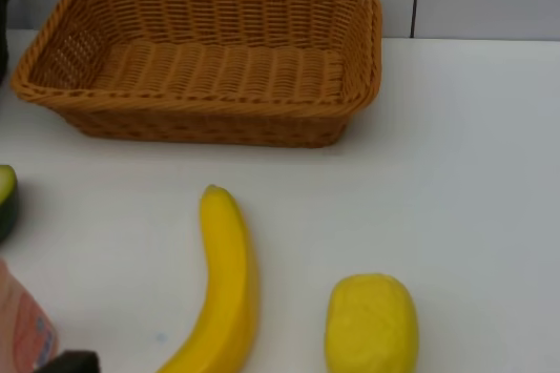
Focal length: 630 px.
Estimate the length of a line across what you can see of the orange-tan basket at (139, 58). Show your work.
True size ≈ 29.4 cm
Opposite edges: (24, 55), (380, 66)
Size in pixels = √((380 − 24)² + (66 − 55)²) = 356 px
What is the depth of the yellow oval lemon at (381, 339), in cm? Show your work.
True size ≈ 5.4 cm
Opposite edges: (325, 339), (417, 339)
Size in pixels = 417 − 325 = 92 px
Distance from the camera = focal length × true size ÷ size in pixels = 630 × 5.4 ÷ 92 = 37.0 cm
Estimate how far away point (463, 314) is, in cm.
44.0
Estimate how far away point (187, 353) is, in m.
0.39
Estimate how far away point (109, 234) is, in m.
0.50
